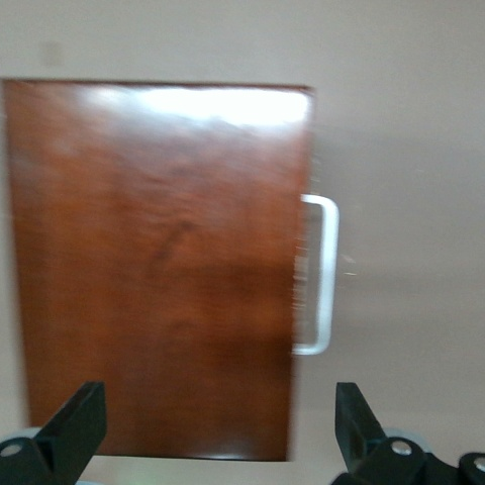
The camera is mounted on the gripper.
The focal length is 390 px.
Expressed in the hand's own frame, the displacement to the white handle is 123mm to the right, 83mm up and 378mm forward.
